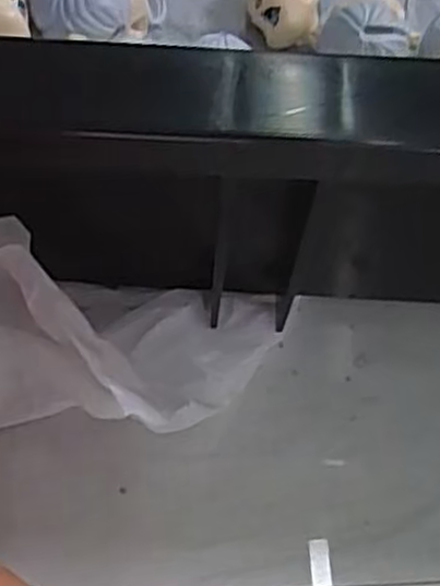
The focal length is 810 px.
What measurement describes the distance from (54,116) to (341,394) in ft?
0.32

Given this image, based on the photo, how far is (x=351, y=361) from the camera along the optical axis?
0.661ft

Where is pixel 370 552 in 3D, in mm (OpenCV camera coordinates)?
(34, 59, 183)

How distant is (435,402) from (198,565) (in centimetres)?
6.9

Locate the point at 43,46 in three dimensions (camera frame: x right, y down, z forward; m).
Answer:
(-0.027, -0.038, 0.124)

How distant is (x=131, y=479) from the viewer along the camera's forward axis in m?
0.19

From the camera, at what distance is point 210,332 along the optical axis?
7.47 inches

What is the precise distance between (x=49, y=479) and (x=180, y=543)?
0.03 meters

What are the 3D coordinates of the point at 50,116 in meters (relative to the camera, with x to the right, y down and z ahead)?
(-0.031, -0.032, 0.147)

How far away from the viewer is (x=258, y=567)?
0.594 feet

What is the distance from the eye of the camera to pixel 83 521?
184 mm

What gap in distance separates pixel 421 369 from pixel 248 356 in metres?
0.05

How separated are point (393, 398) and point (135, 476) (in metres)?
0.07

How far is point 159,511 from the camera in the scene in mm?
186

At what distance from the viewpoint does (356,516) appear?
0.19 metres

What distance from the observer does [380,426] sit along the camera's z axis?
0.643 ft

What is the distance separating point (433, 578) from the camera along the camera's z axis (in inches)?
7.14
